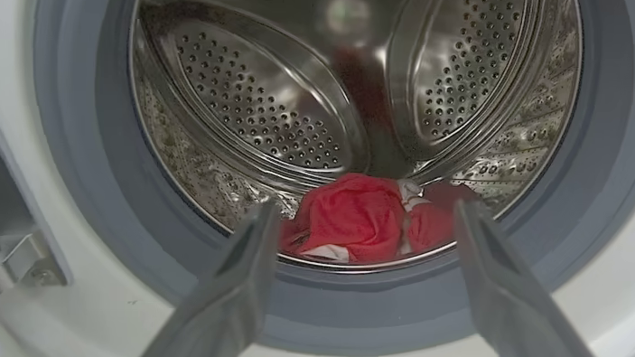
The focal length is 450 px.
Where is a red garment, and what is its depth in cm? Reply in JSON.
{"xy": [352, 211], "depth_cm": 45.3}
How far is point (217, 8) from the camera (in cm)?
55.2
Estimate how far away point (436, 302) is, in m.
0.33
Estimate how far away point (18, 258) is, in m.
0.24
